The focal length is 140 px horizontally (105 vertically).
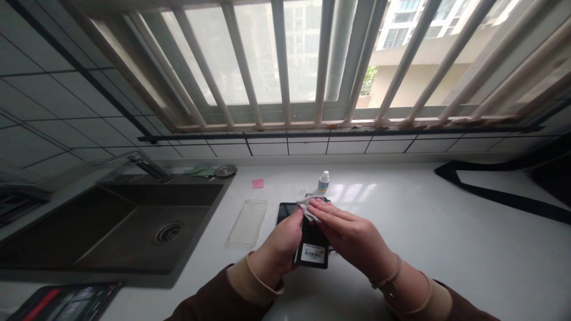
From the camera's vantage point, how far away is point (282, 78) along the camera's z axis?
0.377m

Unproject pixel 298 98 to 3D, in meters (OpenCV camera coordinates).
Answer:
(0.036, -0.324, 0.552)

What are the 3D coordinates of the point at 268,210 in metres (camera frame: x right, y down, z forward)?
(-0.062, 0.193, 0.420)

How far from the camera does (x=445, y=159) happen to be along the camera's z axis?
1.760 feet

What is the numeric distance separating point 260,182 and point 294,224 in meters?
0.298

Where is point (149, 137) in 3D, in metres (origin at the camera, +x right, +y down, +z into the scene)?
(-0.512, -0.115, 0.522)

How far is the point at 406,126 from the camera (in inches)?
18.41

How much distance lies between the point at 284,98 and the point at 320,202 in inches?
15.42

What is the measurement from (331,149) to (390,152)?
0.771 ft

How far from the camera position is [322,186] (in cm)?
44.2

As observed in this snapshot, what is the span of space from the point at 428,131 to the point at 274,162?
55.9cm

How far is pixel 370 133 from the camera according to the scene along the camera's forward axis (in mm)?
492

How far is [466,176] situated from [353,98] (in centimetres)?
49.0

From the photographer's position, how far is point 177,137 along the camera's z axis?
527mm

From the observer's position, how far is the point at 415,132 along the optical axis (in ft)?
1.591

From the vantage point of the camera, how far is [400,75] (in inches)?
14.40

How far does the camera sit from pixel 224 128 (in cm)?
50.2

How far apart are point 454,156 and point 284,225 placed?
69.6 centimetres
